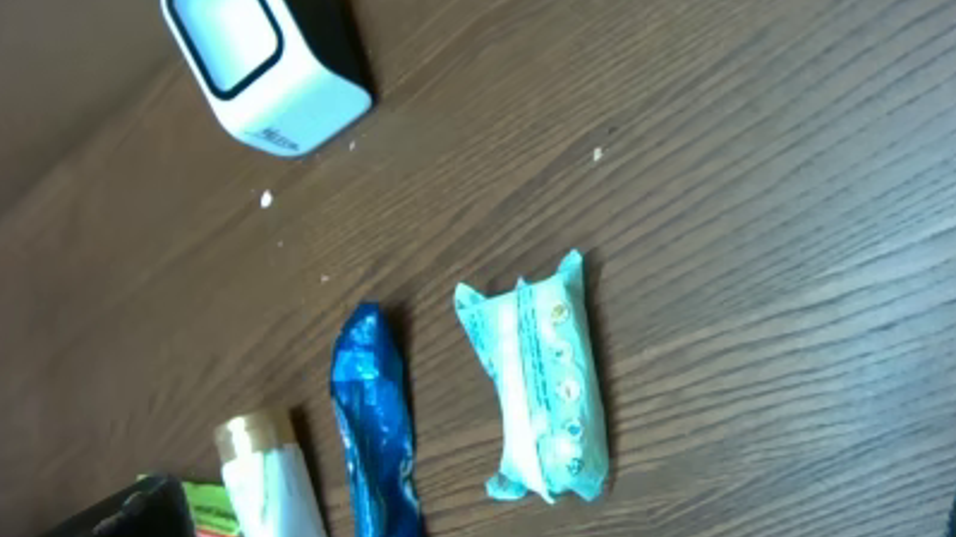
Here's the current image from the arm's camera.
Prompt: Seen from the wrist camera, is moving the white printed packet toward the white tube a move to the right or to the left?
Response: Left.

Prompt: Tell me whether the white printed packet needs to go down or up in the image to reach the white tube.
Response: Down.

